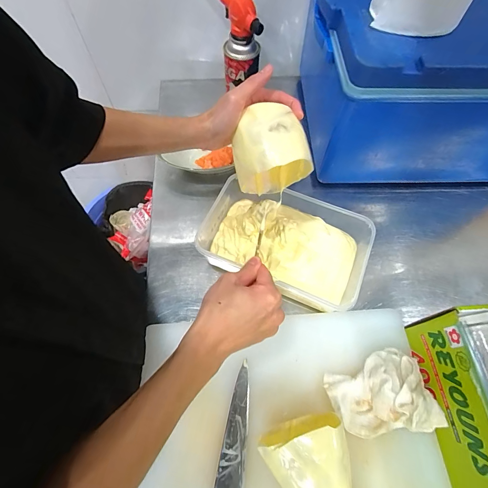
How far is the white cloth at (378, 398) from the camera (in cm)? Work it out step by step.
Endpoints: (335, 412), (421, 373)
True span ~ 12.3 cm
Span in the image = sqrt((421 - 335)**2 + (412 - 373)**2) = 94 px
Focal length ~ 300 px
Depth = focal length * true span / span in the image = 300 * 12.3 / 94 = 39.3 cm
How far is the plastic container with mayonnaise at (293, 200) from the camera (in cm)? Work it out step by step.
Endpoints: (204, 218), (364, 274)
True span ~ 28.4 cm
Span in the image = sqrt((364 - 204)**2 + (274 - 218)**2) = 170 px
Depth = focal length * true span / span in the image = 300 * 28.4 / 170 = 50.1 cm
